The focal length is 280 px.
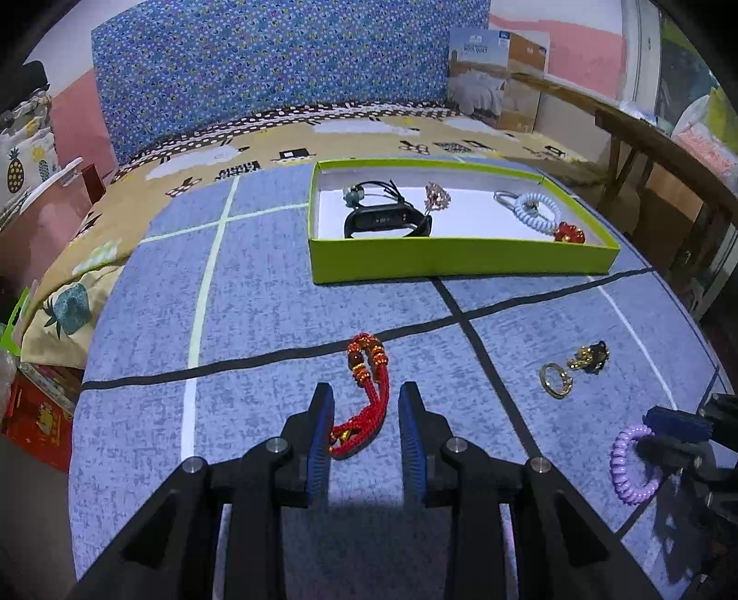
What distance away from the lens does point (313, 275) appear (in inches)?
6.93

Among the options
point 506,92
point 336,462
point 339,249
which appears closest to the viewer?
point 336,462

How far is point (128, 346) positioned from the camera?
0.463 ft

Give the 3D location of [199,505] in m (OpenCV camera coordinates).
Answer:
(-0.042, 0.047, 0.051)

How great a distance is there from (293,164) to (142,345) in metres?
0.515

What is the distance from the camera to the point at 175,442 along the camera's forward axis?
0.350 feet

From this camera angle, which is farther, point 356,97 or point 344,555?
point 356,97

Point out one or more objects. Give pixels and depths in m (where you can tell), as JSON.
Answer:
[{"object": "blue gridded cloth", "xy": [258, 304], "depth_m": 0.169}, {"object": "wooden table", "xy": [646, 134]}, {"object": "blue patterned headboard", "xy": [276, 69]}, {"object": "red beaded cord bracelet", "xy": [376, 411]}, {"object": "green tray", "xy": [461, 265], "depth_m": 0.178}]

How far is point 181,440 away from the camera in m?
0.108

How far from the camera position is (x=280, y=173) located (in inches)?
12.33

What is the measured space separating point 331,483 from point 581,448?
12.8cm

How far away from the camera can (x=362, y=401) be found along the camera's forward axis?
0.424ft

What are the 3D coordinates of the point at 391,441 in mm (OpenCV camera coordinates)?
(12, 54, 116)

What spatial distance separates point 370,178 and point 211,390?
0.804ft

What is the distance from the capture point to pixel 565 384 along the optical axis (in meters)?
0.130

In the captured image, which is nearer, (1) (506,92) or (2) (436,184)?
(2) (436,184)

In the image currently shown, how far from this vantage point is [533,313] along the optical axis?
0.166 meters

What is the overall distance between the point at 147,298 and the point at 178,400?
102 millimetres
